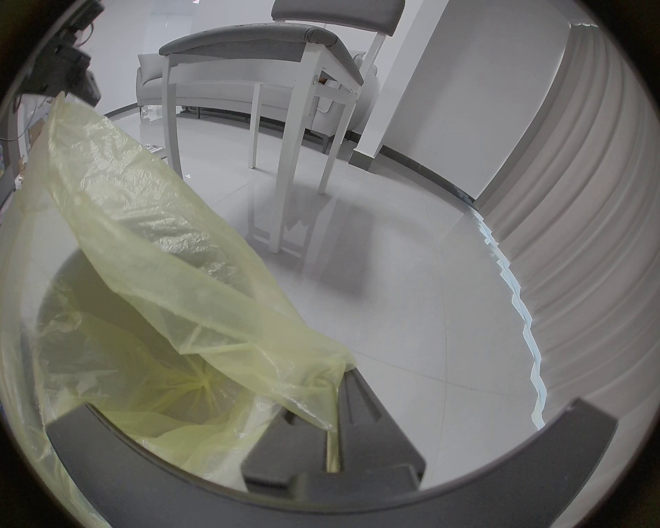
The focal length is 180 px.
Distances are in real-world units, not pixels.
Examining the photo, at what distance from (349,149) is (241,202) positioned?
1138 millimetres

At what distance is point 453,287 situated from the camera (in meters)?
0.583

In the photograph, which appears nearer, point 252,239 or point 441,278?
point 252,239

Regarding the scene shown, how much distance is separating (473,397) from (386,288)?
407mm

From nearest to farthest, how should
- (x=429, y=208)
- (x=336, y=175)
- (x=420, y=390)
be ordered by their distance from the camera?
(x=420, y=390), (x=336, y=175), (x=429, y=208)

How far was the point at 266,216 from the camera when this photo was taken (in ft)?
1.700

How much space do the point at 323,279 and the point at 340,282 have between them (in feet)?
0.140

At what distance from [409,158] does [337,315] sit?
5.638 ft

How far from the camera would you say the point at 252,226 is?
1.561ft

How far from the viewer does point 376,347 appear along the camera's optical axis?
14.27 inches

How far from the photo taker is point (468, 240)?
925 mm

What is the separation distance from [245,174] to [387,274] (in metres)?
0.660

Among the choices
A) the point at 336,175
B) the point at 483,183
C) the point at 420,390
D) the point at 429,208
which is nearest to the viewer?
the point at 420,390

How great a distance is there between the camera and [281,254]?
1.456ft

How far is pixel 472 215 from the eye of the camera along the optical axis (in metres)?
1.348

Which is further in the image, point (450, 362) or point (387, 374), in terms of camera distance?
point (450, 362)

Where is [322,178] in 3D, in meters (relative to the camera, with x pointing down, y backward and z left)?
(-0.328, -0.643, 0.029)

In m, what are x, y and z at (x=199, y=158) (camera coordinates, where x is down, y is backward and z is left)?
(-0.496, -0.639, 0.610)

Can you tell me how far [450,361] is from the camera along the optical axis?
385mm

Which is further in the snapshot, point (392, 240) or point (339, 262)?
point (392, 240)

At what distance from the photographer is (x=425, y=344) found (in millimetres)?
399

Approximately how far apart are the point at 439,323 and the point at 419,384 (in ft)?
0.650

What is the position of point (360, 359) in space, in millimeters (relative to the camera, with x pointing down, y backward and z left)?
(196, -340, -63)
